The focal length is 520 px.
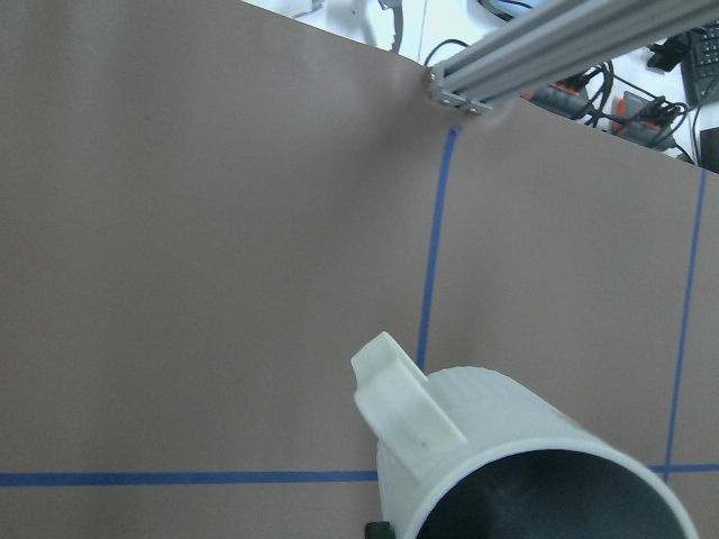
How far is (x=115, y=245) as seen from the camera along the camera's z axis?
16.15 inches

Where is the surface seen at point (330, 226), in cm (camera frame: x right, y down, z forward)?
(-2.6, -4.2, 48.2)

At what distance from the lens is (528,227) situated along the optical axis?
22.63 inches

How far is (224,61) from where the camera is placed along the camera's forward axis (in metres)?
0.438

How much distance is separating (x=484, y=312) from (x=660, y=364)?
0.939ft

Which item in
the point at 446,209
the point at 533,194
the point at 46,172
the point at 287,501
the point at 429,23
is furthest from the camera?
the point at 429,23

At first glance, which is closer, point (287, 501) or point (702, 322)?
point (287, 501)

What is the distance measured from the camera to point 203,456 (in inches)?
17.39

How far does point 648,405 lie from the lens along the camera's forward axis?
0.662 meters

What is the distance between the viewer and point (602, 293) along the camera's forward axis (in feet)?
2.043

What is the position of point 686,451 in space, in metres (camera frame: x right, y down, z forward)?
(0.438, 0.241, 0.694)

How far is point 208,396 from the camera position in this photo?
0.442m

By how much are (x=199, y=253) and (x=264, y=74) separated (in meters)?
0.165

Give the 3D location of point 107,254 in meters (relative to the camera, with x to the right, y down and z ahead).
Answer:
(-0.197, -0.014, 0.408)

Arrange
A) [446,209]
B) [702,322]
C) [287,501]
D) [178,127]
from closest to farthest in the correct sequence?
[178,127], [287,501], [446,209], [702,322]

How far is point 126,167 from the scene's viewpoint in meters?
0.411

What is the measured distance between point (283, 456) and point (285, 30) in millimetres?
378

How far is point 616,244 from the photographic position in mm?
630

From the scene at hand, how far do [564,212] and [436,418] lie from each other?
493mm

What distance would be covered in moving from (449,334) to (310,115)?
25.6 centimetres

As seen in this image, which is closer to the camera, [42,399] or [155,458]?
[42,399]

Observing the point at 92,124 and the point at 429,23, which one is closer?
the point at 92,124

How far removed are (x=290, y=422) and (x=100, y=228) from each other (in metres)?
0.230
